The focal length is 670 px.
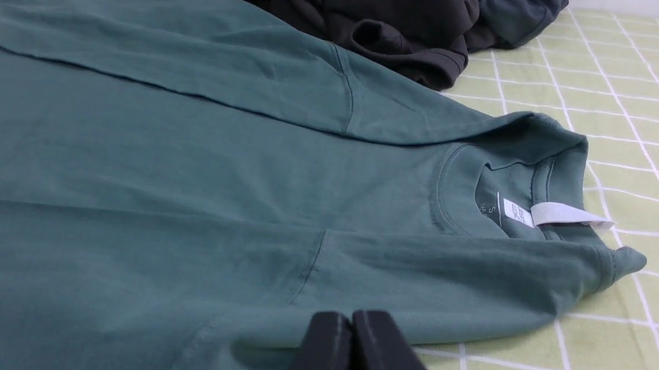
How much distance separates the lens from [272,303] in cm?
33.1

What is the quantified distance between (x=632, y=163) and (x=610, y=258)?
6.76 inches

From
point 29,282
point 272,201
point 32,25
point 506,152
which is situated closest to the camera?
point 29,282

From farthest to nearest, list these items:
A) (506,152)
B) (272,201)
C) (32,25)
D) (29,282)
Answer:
(32,25) > (506,152) > (272,201) > (29,282)

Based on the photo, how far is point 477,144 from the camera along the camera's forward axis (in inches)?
18.57

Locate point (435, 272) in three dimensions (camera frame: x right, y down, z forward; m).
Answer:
(0.054, 0.045, 0.343)

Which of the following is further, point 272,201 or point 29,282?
point 272,201

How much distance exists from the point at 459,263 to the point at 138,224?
0.174 m

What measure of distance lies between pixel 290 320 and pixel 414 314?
59 millimetres

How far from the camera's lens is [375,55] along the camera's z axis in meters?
0.545

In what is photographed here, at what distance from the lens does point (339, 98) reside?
0.516 meters

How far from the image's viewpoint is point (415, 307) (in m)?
0.328

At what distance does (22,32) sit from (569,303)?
0.461m

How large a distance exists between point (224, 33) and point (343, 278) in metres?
0.303

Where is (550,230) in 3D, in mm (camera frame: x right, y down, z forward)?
(131, 27, 399)

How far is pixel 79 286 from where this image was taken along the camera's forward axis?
32.7cm

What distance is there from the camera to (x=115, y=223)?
0.368 meters

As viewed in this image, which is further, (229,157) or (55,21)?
(55,21)

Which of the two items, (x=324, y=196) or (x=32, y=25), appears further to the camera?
(x=32, y=25)

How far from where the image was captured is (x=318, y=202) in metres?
0.408

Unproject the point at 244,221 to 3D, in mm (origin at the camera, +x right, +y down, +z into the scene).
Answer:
(-48, 21, 377)

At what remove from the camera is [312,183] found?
1.386 ft

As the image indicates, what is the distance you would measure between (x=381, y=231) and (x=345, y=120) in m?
0.126
